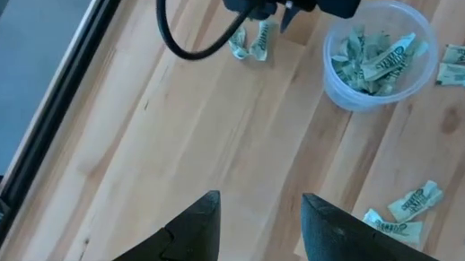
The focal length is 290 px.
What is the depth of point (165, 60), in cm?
40.4
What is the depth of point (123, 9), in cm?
42.1
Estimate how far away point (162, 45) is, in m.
0.407
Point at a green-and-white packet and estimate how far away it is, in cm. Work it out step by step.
Pixel: (404, 231)
Endpoints: (364, 218), (420, 234)
Size in the image = sqrt((420 - 364)^2 + (234 - 218)^2) = 58 px
Actual size: about 6.3 cm
Depth = focal length * actual size / size in the image = 290 * 6.3 / 58 = 31.5 cm
